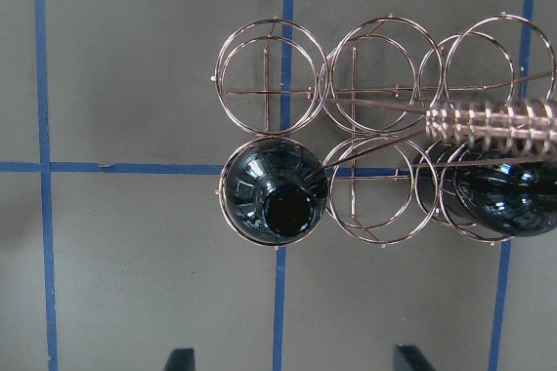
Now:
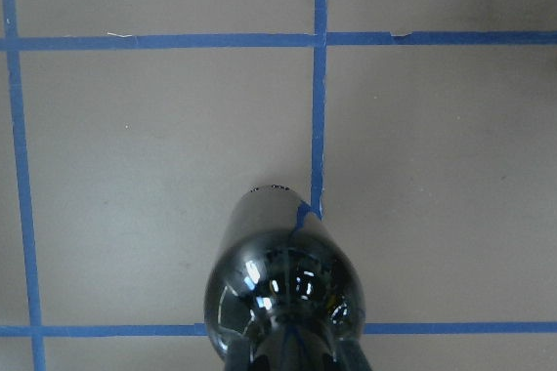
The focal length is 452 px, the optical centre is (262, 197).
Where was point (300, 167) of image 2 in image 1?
[35, 260]
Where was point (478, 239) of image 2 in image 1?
[176, 318]
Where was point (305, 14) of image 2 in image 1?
[33, 148]
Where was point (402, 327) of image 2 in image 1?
out of view
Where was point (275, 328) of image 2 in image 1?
out of view
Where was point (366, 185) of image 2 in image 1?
[87, 274]
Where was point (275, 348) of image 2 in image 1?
moved
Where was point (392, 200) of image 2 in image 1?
[108, 287]
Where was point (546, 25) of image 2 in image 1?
[216, 161]
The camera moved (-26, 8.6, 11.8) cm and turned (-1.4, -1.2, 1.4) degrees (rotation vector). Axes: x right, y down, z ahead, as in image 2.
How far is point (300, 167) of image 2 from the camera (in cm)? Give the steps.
Match in image 1: (35, 260)
Lens distortion: small
Without the rotation = (35, 260) rotated by (1.4, 1.2, -1.4) degrees = (49, 254)
Disparity in x = 49 - 300 = -251 px
Pixels from centre = 49 - 262 = -213 px
Depth = (focal length * move right - pixels from centre * move ahead) / disparity = (452 * (-26) - (-213) * 11.8) / (-251) = (-11752 - (-2513.4)) / (-251) = -9238.6 / (-251) = 36.8 cm
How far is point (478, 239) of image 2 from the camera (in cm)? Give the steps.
Match in image 1: (176, 318)
Lens distortion: small
Without the rotation = (176, 318) rotated by (1.4, 1.2, -1.4) degrees = (189, 308)
Disparity in x = 189 - 478 = -289 px
Pixels from centre = 189 - 262 = -73 px
Depth = (focal length * move right - pixels from centre * move ahead) / disparity = (452 * (-26) - (-73) * 11.8) / (-289) = (-11752 - (-861.4)) / (-289) = -10890.6 / (-289) = 37.7 cm
